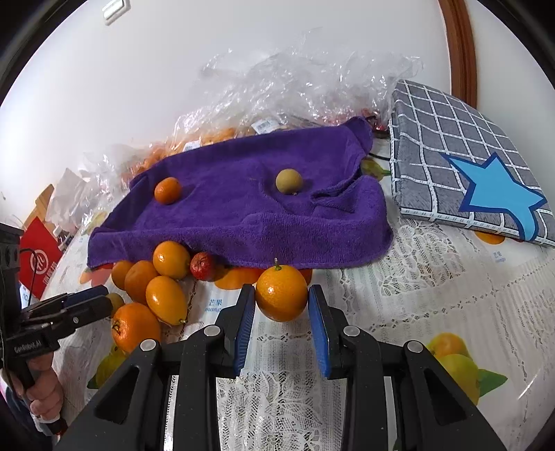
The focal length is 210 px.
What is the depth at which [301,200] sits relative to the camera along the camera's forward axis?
0.208 metres

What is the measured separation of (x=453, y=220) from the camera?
141mm

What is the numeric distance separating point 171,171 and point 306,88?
0.285 meters

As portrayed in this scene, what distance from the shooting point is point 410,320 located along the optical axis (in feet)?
0.367

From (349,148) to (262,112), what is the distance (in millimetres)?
202

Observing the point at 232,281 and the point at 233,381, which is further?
the point at 232,281

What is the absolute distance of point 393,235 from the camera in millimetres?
160

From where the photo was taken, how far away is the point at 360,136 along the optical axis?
0.257 meters

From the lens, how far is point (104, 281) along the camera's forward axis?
0.639ft

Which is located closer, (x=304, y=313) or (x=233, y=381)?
(x=233, y=381)

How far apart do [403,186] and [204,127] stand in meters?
0.386

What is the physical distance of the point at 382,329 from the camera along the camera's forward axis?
0.373 ft

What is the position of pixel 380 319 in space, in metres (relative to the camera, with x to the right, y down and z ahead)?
(0.063, 0.053, 0.118)

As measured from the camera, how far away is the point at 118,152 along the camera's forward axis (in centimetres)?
34.3

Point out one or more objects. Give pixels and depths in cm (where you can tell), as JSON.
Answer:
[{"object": "mandarin", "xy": [167, 190], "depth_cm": 25.7}, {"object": "table", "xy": [434, 295], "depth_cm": 11.7}, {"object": "purple towel", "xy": [243, 215]}, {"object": "stemmed orange", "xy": [282, 293], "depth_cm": 10.9}]

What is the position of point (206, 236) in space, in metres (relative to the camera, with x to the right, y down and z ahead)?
(-0.057, 0.001, 0.156)

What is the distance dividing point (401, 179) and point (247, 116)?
0.306m

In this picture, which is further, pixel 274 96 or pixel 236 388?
pixel 274 96
